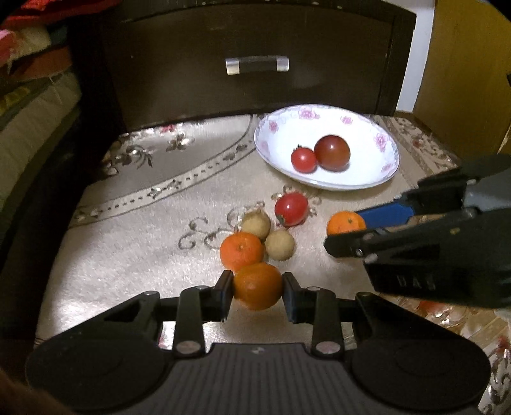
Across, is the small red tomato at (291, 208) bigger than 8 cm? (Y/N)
N
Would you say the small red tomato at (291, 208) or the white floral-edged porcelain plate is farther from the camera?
the white floral-edged porcelain plate
